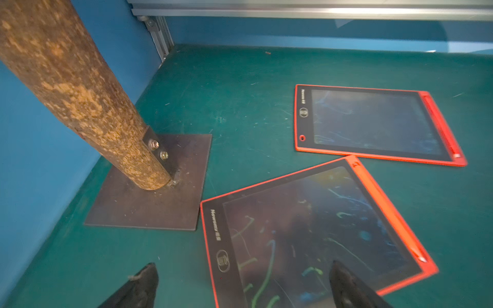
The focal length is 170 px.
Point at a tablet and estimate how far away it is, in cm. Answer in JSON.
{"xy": [309, 218], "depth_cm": 20.0}
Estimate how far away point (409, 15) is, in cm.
29.8
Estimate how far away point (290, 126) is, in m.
0.274
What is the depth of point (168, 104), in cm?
31.7
